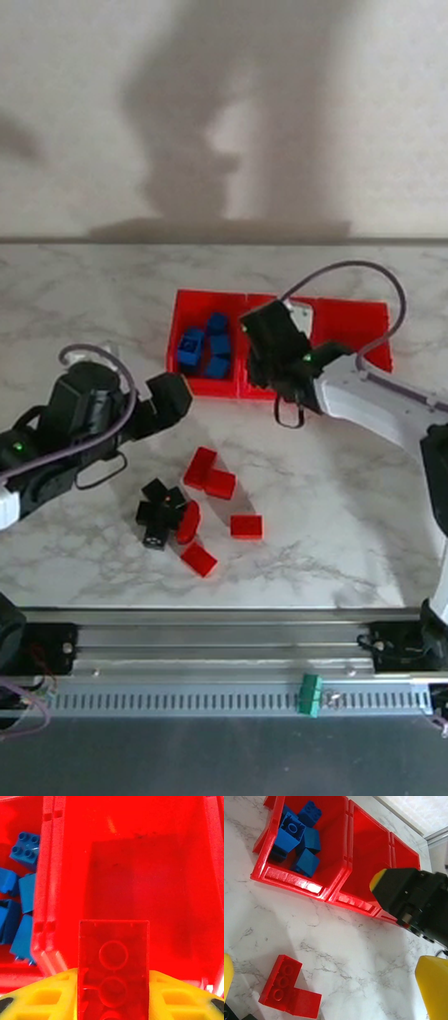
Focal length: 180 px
The bins located at (292, 880) or point (335, 1013): which one is farther away from the camera? Answer: point (335, 1013)
Point (325, 862) or point (371, 828): which one is farther away from the camera? Answer: point (371, 828)
Point (297, 884) or point (226, 907): which one is farther away from the camera? Answer: point (297, 884)
Point (380, 909) or point (437, 826): which one is farther away from the camera? Answer: point (437, 826)
Please compute the straight-line distance between the bins located at (292, 880) and point (437, 826). [mm] Answer: 713 millimeters
Can you estimate how far point (380, 909) is from point (371, 828)? [mm] Answer: 164 millimeters
